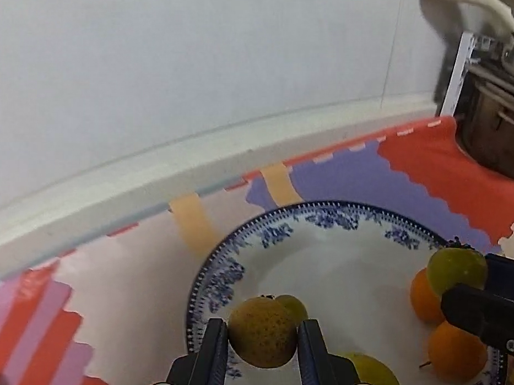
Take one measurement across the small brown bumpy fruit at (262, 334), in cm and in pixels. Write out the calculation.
Real span ≈ 2.5 cm
Opposite edges: (262, 296), (262, 367)
Apparent span = 367 - 296 = 71 px
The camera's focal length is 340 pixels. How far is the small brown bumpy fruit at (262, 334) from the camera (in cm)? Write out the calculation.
Depth = focal length * real span / apparent span = 340 * 2.5 / 71 = 12.0 cm
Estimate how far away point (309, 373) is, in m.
0.087
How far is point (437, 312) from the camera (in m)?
0.191
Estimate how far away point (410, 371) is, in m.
0.180
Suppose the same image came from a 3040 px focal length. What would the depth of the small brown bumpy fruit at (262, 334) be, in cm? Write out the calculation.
Depth = focal length * real span / apparent span = 3040 * 2.5 / 71 = 107.0 cm
